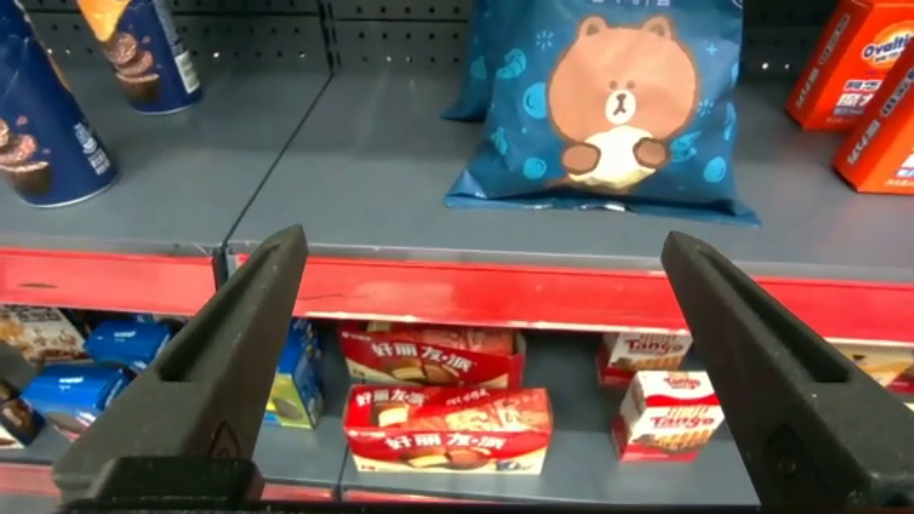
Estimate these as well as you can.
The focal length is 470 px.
Is the breadth of the bear smaller than 50 millimetres? (Y/N) N
How far is the can @ [132, 23] to the grey shelf board @ [376, 157]? (Unit: millimeters) 243
When you look at this picture and think about how far things are from the camera, which would you say is nearer, the bear or the grey shelf board @ [376, 157]? bear
Say which is nearer to the lens: the can @ [132, 23] or the bear-print bag @ [610, 119]. bear-print bag
